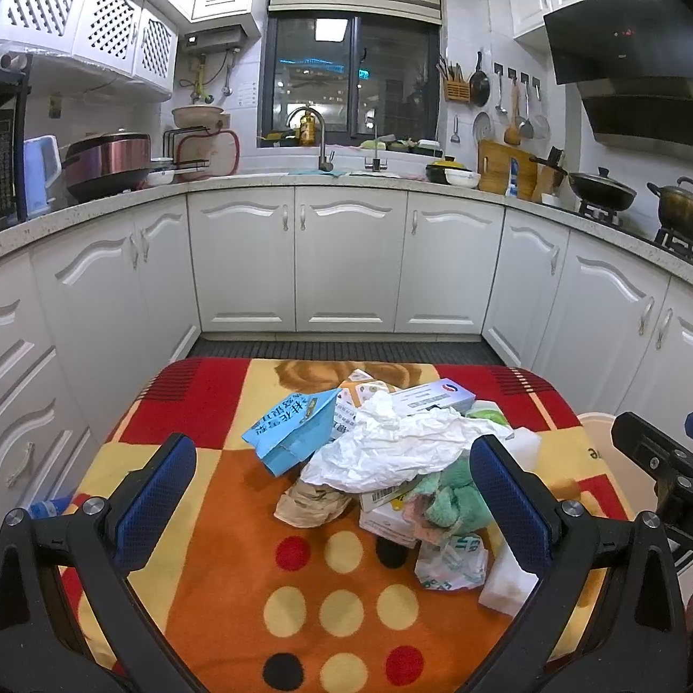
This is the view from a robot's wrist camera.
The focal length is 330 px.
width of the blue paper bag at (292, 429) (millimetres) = 71
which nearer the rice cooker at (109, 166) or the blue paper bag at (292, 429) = blue paper bag
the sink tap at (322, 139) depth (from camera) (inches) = 57
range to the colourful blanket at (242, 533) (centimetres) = 23
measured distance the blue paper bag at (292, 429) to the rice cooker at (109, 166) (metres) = 1.07
